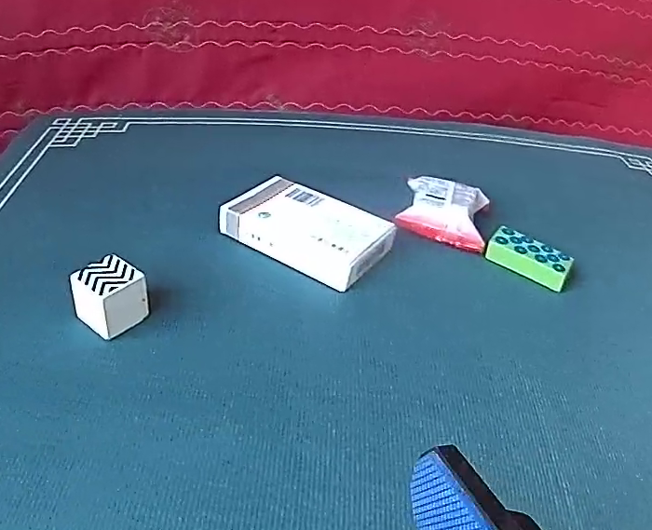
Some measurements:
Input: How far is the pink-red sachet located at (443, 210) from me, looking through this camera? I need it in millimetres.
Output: ~404 millimetres
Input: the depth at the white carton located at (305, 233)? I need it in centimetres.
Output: ~36.5 centimetres
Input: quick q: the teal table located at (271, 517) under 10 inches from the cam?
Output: yes
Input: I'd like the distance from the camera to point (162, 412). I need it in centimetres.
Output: ~26.0 centimetres
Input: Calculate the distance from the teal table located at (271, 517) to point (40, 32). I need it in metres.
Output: ~0.618 metres
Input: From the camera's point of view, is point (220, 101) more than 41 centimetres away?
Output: yes
